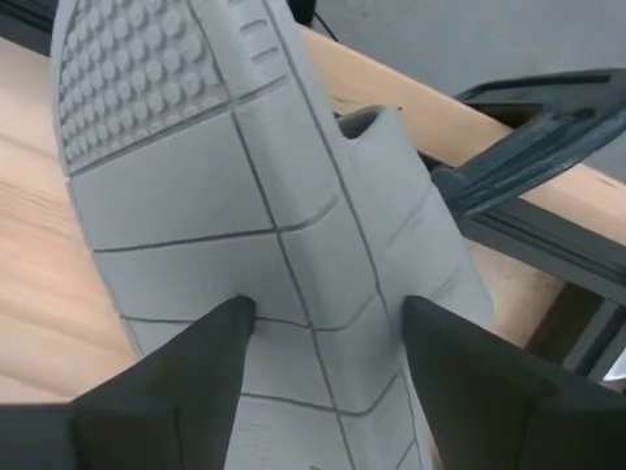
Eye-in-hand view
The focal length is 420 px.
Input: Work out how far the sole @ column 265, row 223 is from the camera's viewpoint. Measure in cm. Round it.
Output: 9 centimeters
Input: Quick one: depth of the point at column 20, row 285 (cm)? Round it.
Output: 15 centimeters
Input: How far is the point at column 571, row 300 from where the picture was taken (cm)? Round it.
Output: 17 centimeters
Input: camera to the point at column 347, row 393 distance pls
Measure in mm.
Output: 100 millimeters
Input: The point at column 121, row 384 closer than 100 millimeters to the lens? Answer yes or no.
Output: yes
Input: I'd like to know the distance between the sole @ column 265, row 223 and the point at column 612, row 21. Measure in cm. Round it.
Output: 87 centimeters
